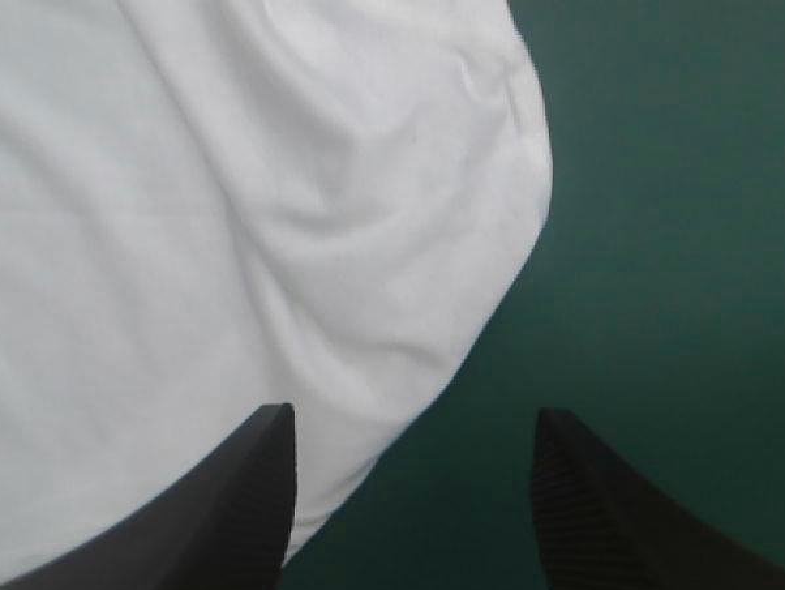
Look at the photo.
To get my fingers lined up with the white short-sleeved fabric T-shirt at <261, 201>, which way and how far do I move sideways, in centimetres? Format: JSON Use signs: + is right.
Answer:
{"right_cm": -5.8}
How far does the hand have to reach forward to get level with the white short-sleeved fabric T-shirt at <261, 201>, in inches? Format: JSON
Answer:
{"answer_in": 5.5}
